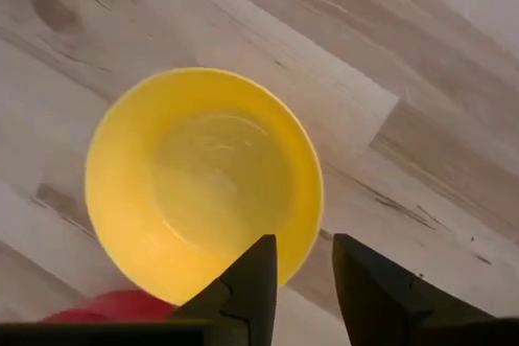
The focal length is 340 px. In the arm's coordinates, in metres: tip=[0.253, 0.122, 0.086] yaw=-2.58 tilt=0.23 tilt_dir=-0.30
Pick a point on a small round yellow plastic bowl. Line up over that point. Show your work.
Small round yellow plastic bowl: pixel (204, 179)
Where the gripper would land: (318, 209)
Error right in the image ≈ -0.073 m
Error up in the image ≈ 0.006 m
Image right, in the arm's axes = (cos(yaw), sin(yaw)) = (cos(-2.58), sin(-2.58)) = (-0.846, -0.533)
Image up, in the arm's axes = (-sin(yaw), cos(yaw)) = (0.533, -0.846)
Move = error right × image right + error up × image up = -0.073 × (-0.846, -0.533) + 0.006 × (0.533, -0.846) = (0.065, 0.034) m
New position = tip + move = (0.253, 0.122) + (0.065, 0.034) = (0.318, 0.156) m
Length of the move = √(0.065² + 0.034²) = 0.073 m
Lined up before moving (within 0.02 m)? 0.073 ≥ 0.02, so no
